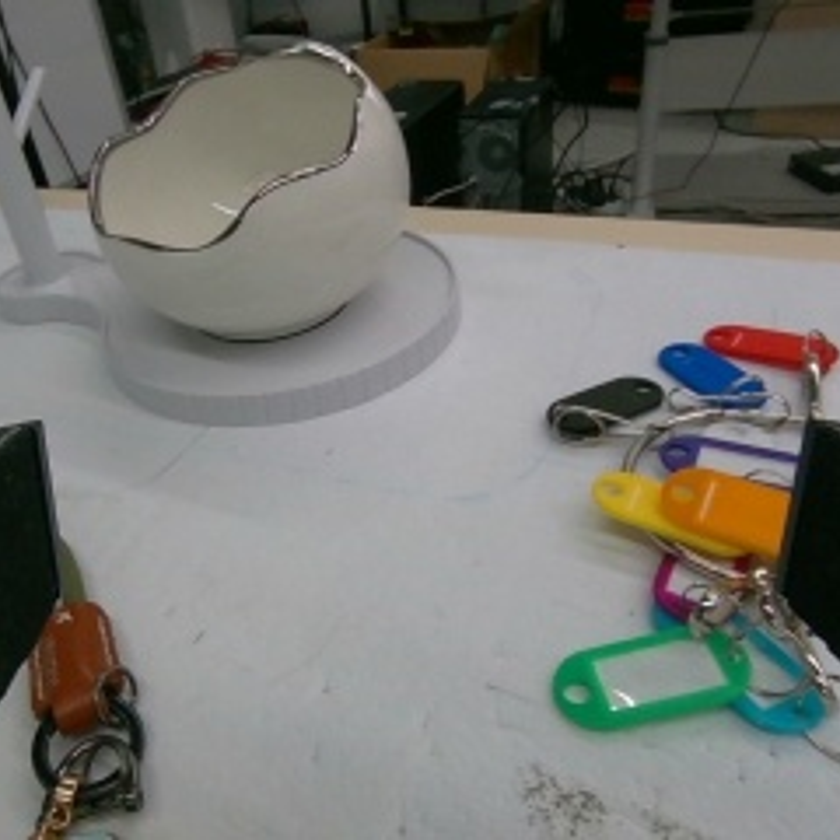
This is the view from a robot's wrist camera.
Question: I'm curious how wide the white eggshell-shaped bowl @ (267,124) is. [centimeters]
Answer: about 12.5 cm

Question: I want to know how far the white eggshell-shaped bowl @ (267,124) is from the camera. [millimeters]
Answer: about 349 mm

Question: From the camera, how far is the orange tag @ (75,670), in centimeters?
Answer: about 20.4 cm

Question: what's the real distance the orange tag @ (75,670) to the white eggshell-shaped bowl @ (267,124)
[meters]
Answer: about 0.252 m

